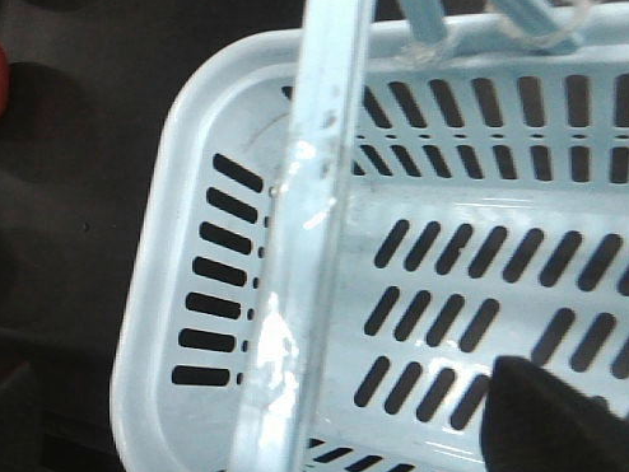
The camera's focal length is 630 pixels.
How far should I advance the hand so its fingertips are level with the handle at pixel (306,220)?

Around 0.015 meters

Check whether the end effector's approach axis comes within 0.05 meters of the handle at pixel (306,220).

Yes

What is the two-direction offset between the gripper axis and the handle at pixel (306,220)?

Right 0.008 meters / up 0.031 meters

